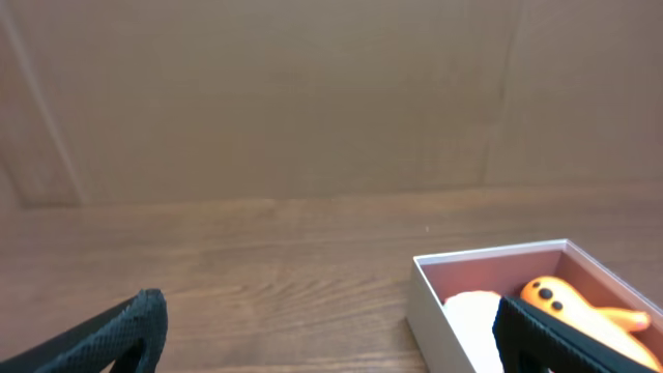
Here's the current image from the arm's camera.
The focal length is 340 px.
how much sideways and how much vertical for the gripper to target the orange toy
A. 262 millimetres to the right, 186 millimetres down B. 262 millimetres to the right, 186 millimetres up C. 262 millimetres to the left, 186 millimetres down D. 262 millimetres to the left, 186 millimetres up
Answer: A
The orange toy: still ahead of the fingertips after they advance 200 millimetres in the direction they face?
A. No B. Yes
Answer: A
